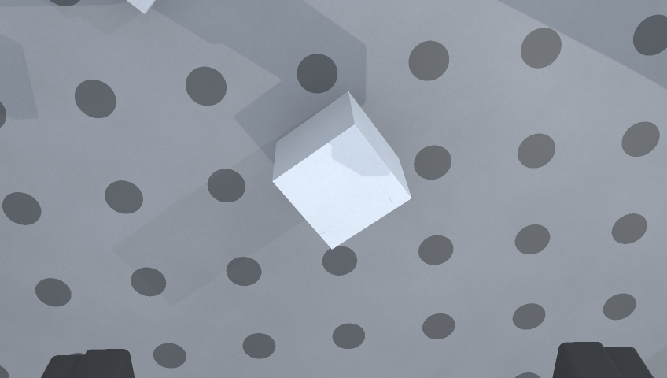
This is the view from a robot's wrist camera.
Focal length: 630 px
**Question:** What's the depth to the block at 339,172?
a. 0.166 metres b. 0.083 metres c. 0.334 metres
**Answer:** a

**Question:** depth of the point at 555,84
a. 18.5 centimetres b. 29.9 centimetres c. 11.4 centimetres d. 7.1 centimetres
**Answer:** a

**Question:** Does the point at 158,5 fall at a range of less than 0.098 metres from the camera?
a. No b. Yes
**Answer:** a

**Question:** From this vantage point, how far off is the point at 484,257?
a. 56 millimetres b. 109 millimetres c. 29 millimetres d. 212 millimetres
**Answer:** d

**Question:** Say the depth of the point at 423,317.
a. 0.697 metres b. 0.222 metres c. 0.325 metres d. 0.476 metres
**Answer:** b

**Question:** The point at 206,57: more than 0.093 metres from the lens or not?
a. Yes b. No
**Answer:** a

